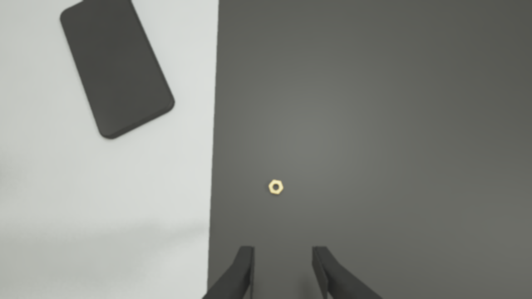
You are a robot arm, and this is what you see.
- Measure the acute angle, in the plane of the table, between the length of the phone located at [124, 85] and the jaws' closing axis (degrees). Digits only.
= 64
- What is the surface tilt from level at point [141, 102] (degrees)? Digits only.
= 0
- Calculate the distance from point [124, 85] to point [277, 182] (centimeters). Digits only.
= 16.3
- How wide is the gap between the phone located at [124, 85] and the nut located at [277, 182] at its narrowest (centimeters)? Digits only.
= 11.1
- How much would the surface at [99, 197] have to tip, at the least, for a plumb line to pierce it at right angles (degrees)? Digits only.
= 0
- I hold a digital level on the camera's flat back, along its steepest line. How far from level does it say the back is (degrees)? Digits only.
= 14
